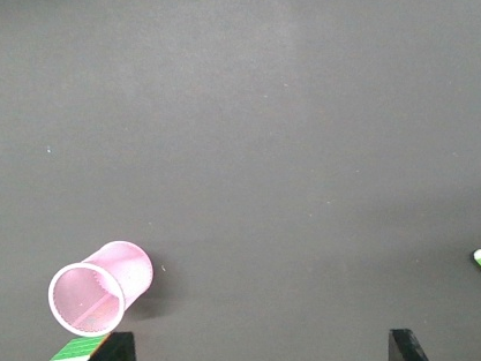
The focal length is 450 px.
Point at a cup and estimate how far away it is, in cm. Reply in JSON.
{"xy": [92, 291], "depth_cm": 54.6}
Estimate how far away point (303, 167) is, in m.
0.55
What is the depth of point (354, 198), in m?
0.55
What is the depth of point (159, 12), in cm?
52.3
